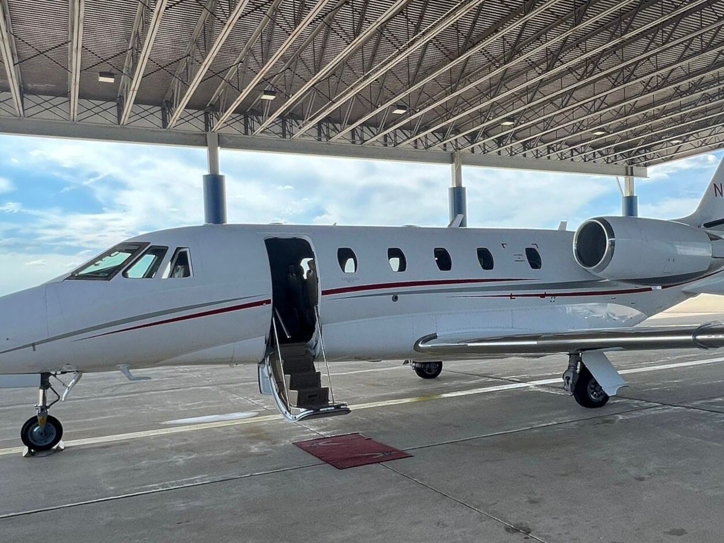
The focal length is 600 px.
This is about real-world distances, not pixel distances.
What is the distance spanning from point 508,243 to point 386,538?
6487mm

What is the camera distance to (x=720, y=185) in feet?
36.9

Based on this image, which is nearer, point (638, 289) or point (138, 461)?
point (138, 461)

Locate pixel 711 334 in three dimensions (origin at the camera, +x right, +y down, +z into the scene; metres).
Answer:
(3.91, 0.71, 6.69)

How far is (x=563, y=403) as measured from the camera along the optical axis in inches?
360

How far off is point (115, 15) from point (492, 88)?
12679mm

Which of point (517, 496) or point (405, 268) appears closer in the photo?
point (517, 496)

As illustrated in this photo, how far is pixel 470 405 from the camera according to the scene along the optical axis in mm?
9203

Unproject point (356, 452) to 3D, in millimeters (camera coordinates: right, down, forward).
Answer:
(-57, 2007, 6625)

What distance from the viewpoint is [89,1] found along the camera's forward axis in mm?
14961

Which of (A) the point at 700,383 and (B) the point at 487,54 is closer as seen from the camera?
(A) the point at 700,383

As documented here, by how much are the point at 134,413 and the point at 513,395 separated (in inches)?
240

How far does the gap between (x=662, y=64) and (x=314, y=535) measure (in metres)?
21.9

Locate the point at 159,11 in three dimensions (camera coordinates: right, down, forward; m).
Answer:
(-4.50, -5.78, 13.26)

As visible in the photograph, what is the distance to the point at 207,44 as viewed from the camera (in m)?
16.0

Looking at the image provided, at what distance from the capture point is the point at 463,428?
7.67 m

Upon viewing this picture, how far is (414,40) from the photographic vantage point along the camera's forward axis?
1564cm

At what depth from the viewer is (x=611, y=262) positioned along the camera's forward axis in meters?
9.62

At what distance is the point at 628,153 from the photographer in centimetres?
3334

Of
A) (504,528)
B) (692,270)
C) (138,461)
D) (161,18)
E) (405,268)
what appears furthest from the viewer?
(161,18)

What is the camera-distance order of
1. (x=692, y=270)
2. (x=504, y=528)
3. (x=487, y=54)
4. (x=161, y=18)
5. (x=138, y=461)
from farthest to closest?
1. (x=487, y=54)
2. (x=161, y=18)
3. (x=692, y=270)
4. (x=138, y=461)
5. (x=504, y=528)

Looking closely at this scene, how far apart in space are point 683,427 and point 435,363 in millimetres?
5287

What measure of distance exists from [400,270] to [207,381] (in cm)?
591
